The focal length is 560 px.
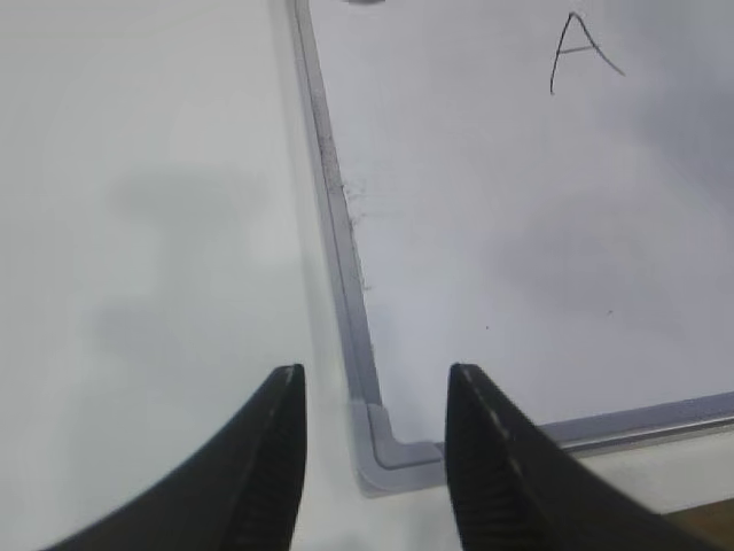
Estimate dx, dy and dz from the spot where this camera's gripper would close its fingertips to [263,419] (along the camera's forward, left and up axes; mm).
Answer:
(-28, 20, 9)

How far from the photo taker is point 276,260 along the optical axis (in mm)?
352

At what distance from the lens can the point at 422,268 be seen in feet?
1.129

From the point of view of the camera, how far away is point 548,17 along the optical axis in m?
0.462

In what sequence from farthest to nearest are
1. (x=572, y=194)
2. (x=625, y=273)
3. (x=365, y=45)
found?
(x=365, y=45), (x=572, y=194), (x=625, y=273)

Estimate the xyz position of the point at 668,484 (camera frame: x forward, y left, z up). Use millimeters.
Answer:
(288, -152, -115)

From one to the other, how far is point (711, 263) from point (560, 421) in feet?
0.477

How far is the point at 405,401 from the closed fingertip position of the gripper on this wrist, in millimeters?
187

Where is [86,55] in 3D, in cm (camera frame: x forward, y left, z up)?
(44.0, 21.7, 15.5)

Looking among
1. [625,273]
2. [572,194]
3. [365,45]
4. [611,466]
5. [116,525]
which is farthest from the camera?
[365,45]

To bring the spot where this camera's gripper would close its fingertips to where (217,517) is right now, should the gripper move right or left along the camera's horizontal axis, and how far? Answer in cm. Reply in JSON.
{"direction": "left", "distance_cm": 2.0}

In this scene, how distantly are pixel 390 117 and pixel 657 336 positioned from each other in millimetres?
224

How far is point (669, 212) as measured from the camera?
0.366 metres

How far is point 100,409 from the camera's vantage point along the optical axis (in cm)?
30.4

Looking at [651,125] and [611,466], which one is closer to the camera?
[611,466]

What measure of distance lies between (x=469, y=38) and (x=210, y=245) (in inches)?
10.30

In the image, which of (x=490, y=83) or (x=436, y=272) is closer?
(x=436, y=272)

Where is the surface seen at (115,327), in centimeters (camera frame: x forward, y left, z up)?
(32.7, 14.5, -4.1)

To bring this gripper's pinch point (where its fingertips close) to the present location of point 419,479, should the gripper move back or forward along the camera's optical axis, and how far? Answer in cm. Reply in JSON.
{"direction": "forward", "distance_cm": 15.8}

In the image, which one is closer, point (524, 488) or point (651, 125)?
point (524, 488)

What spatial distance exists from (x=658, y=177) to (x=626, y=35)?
14.3cm

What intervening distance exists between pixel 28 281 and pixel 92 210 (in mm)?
58

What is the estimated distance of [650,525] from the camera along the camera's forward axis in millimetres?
65

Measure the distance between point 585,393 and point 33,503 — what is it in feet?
0.939

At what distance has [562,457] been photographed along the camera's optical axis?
83 mm

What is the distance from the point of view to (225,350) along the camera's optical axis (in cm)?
32.1

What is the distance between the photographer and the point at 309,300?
0.338 meters
